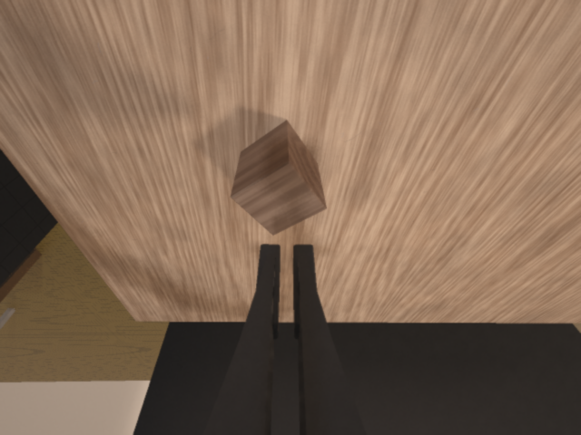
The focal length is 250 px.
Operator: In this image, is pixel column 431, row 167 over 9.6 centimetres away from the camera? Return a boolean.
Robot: true
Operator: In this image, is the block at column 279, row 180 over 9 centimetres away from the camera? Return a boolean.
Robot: true
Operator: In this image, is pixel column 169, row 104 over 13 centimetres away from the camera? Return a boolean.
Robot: true
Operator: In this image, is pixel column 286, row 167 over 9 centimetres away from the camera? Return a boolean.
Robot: true
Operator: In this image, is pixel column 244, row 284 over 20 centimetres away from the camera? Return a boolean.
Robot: true
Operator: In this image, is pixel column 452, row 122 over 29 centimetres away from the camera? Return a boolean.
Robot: false
